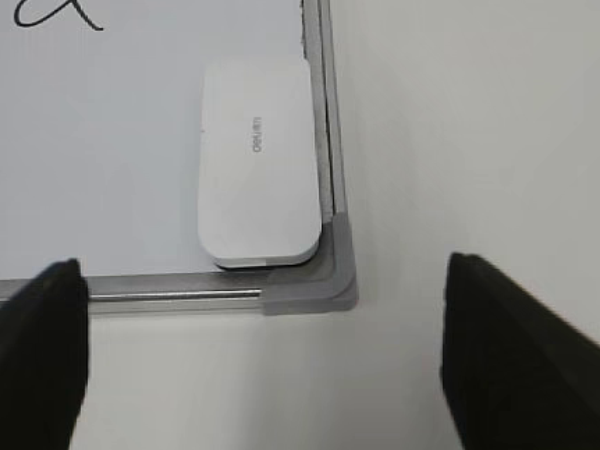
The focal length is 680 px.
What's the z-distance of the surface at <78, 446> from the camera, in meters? It's about 0.318 m away.
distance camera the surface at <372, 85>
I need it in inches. 16.2 in or so.
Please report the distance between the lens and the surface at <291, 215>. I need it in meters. 0.348 m.
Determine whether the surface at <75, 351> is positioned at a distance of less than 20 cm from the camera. Yes.
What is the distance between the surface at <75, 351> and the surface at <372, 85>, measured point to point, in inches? About 12.8 in apart.
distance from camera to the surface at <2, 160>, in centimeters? About 39.1 cm from the camera.
